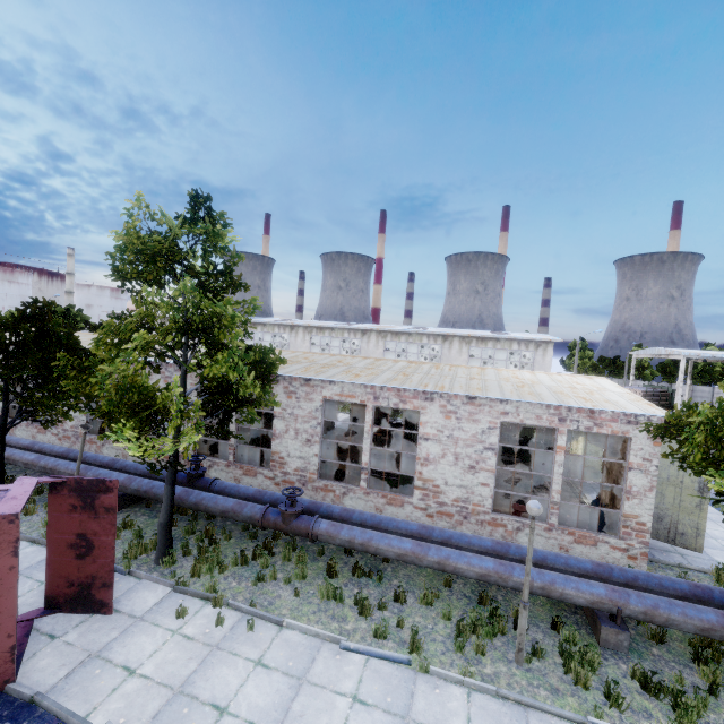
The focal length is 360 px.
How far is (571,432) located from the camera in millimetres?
19312

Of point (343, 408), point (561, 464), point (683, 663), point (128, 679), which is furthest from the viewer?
point (343, 408)

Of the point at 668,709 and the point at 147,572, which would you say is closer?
the point at 668,709

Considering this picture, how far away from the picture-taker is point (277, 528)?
34.6 ft

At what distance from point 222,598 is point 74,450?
1052 cm

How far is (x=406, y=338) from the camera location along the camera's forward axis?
3509 centimetres

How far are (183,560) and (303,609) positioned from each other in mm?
3916

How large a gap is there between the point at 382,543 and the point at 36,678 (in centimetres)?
717

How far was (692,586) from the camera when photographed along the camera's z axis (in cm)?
863

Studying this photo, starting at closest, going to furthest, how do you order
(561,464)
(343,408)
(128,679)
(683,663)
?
(128,679)
(683,663)
(561,464)
(343,408)

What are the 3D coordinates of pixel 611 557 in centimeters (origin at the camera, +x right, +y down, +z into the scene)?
(759, 593, 1101)

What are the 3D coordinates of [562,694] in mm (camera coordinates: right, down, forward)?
(3870, 6399, 6977)

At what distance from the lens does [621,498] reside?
11.0 meters

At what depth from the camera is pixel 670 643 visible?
848 cm

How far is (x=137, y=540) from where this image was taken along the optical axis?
10.3 meters

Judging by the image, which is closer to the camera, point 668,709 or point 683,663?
point 668,709

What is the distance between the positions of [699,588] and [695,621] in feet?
4.36

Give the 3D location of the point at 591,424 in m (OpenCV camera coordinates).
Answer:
(7.02, 1.92, 11.09)

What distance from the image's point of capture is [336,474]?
16953mm

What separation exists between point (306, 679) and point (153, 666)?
292cm

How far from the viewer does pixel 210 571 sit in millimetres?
9602

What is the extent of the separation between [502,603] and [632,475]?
5463 mm

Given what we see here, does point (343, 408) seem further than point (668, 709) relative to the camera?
Yes
